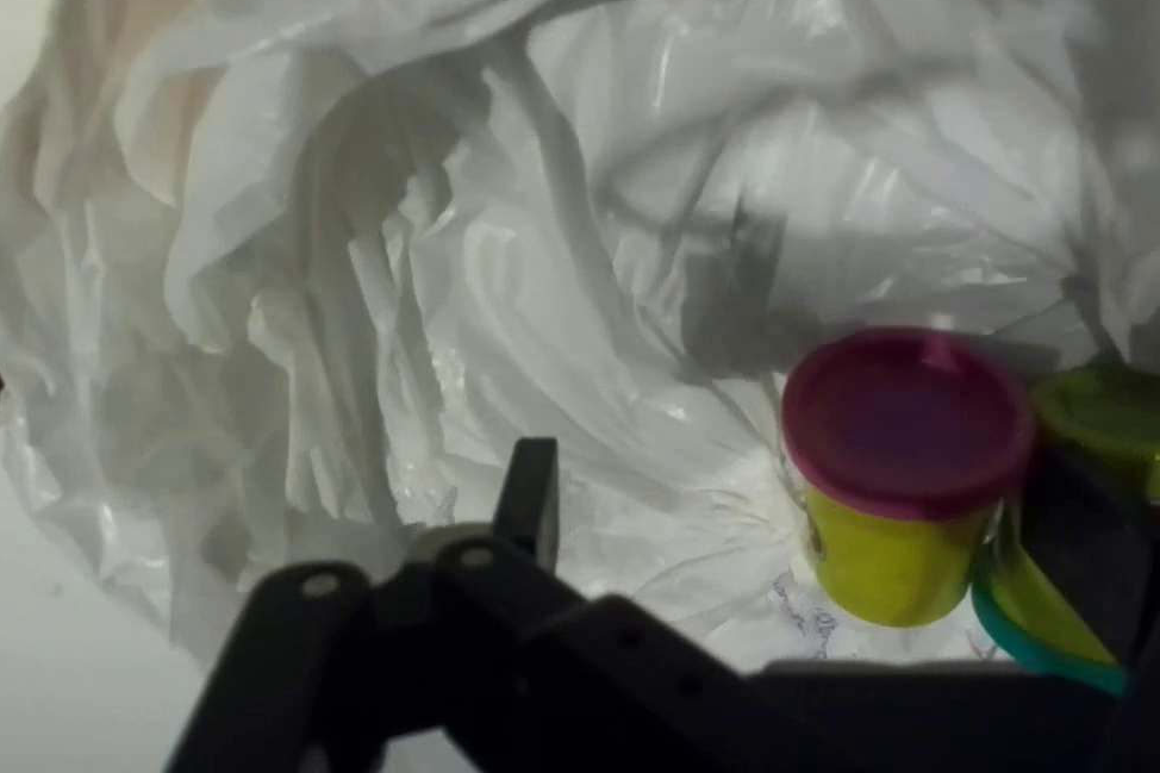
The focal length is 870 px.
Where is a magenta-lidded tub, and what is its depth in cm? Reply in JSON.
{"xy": [903, 481], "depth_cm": 17.5}
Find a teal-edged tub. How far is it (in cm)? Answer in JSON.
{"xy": [1042, 619], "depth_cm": 18.7}
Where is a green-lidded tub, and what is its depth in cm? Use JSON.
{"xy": [1152, 430], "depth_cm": 17.6}
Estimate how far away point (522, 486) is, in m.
0.14
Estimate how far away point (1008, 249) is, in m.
0.19
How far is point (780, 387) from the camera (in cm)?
21.3
